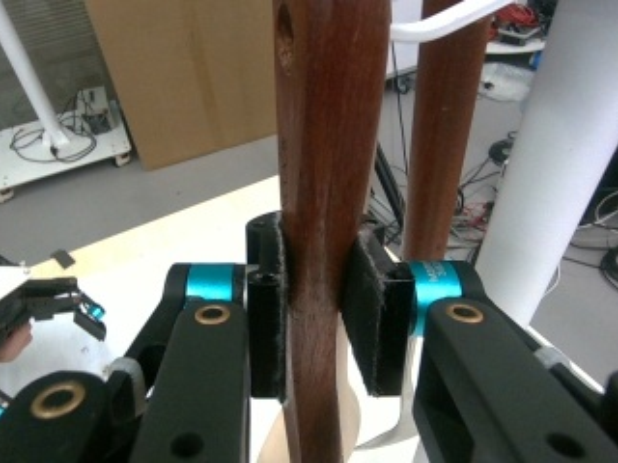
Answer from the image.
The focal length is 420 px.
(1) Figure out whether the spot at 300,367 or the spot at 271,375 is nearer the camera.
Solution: spot at 271,375
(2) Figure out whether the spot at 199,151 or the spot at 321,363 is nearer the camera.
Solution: spot at 321,363
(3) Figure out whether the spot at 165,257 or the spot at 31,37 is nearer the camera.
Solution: spot at 165,257
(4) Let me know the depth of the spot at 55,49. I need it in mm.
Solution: 2071
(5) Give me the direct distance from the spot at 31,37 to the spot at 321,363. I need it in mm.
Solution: 2563
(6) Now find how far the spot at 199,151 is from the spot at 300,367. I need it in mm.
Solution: 2027
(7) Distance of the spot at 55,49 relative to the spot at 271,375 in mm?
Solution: 2585
